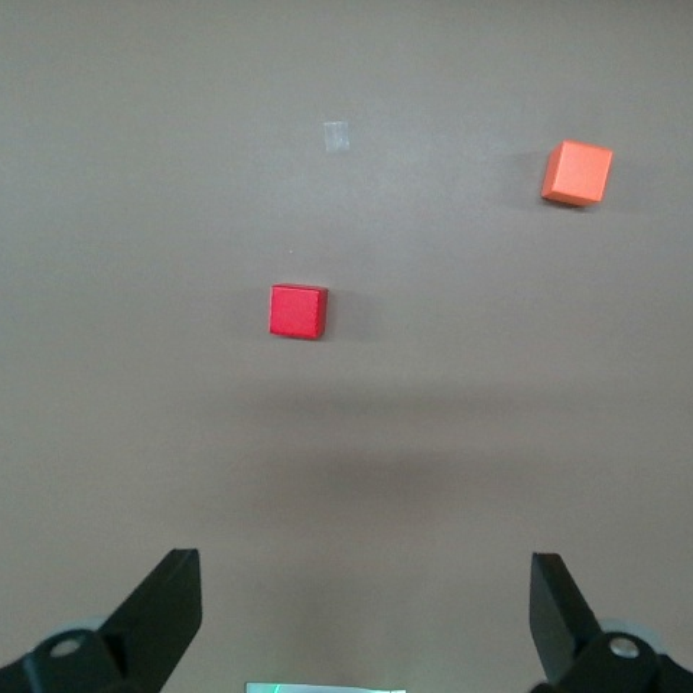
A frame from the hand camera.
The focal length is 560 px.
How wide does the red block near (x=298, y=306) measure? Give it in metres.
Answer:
0.054 metres
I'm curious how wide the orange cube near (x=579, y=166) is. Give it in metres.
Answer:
0.058 metres
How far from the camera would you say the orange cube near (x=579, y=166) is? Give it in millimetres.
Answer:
535 millimetres
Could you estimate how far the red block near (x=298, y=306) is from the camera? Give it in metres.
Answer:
0.558 metres
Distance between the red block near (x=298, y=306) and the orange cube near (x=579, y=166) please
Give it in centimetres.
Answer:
30.5 centimetres
